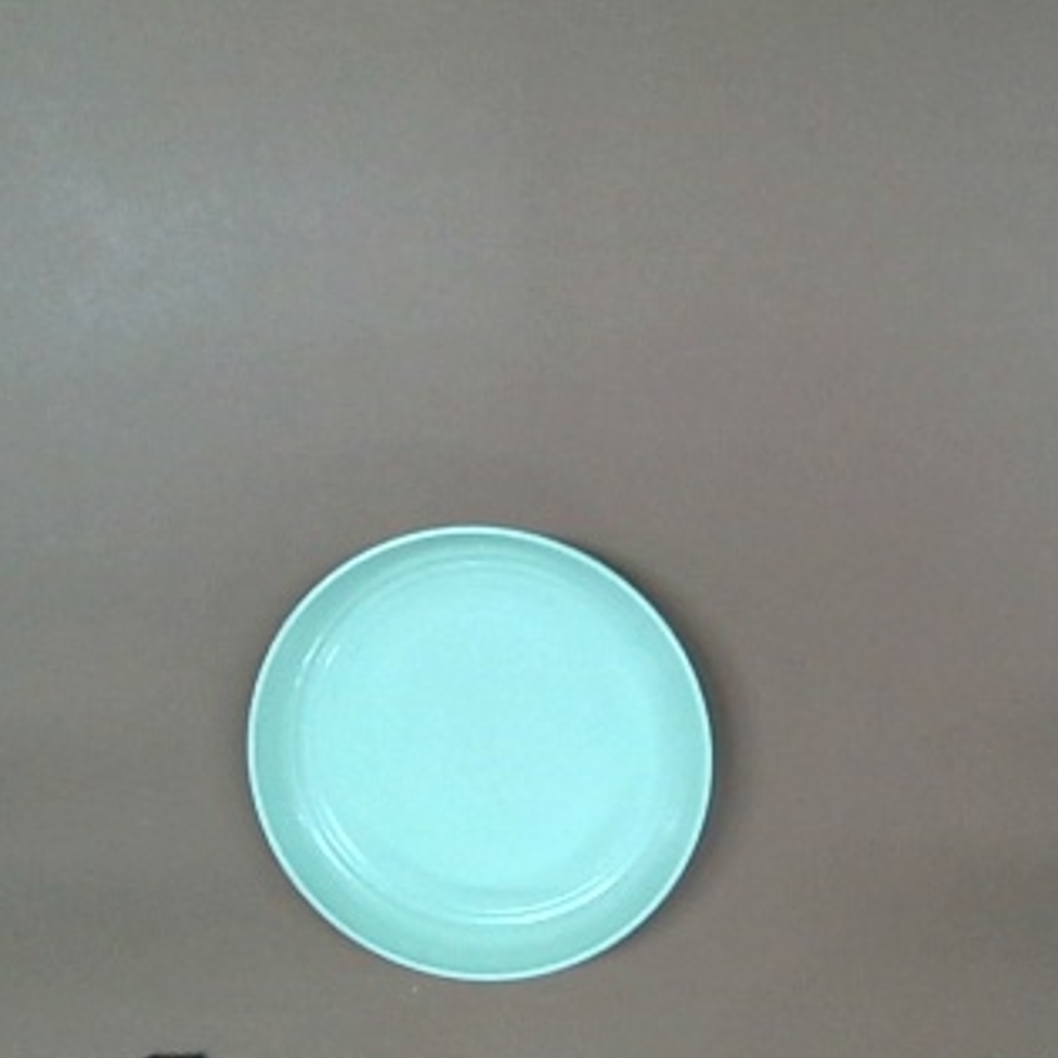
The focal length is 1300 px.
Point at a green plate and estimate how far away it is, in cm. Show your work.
Location: (485, 754)
Endpoints: (246, 754), (713, 754)
Size in the image = 713 − 246 = 467 px
Real size ≈ 20.1 cm
Distance from the camera = focal length × real size ÷ size in the image = 1300 × 20.1 ÷ 467 = 56.0 cm
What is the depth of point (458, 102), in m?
0.54
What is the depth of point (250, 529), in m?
0.57
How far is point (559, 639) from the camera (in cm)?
56.5
